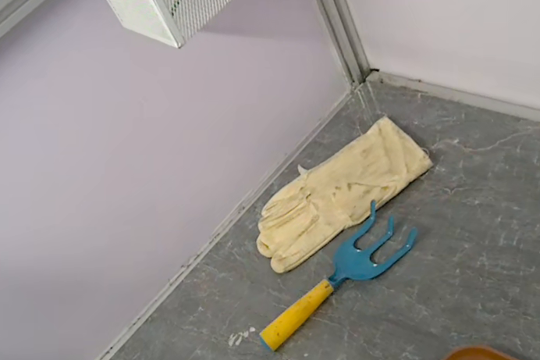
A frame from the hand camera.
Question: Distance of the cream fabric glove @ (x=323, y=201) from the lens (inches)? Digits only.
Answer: 27.9

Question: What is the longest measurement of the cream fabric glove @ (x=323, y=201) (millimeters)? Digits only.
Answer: 242

